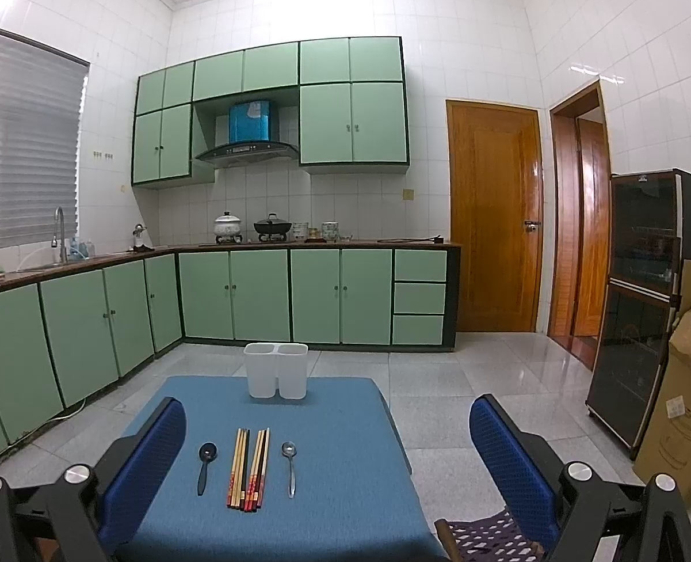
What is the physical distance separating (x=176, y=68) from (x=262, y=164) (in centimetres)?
122.5

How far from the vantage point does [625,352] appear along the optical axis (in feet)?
3.977

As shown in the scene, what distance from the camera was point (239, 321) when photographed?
2616mm

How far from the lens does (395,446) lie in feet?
2.069

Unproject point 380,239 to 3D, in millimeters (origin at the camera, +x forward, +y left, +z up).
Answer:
(2772, -272, 324)

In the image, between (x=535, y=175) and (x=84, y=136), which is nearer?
(x=84, y=136)

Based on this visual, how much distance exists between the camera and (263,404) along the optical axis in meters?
0.789

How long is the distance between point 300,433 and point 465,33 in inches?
136.73

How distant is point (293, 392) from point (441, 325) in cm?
184.1

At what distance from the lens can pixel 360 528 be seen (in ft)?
1.377

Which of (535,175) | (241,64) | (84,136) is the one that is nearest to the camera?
(84,136)

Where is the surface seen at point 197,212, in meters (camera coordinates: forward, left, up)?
(3.059, 1.376, 0.649)

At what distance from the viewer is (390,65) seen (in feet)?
7.492

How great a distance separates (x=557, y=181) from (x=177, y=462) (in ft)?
10.510

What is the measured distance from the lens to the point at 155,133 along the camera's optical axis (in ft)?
8.303

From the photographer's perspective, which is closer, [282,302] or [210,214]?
[282,302]

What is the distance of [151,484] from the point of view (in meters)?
0.081

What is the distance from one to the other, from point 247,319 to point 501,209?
2305 mm

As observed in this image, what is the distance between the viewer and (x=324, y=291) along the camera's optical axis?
251.1 centimetres

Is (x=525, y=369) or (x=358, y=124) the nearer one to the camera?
(x=525, y=369)

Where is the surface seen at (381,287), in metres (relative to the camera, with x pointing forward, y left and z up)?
(2.466, -0.249, -0.046)

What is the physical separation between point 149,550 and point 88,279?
68.33 inches

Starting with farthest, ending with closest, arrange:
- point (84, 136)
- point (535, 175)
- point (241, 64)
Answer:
point (535, 175)
point (241, 64)
point (84, 136)
